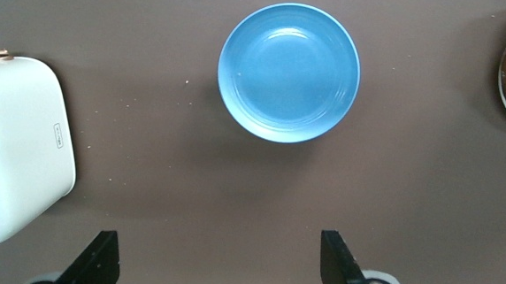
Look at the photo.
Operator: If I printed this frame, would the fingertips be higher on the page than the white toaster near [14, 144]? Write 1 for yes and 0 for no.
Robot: 0.
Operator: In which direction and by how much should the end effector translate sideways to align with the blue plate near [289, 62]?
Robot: Right 0.078 m.
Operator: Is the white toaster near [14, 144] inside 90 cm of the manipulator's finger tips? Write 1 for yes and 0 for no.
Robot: 1
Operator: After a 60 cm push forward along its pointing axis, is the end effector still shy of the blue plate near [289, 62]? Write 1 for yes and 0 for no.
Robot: 0
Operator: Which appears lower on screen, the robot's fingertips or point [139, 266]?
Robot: Point [139, 266].
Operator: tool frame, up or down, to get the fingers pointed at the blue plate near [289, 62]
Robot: Up.
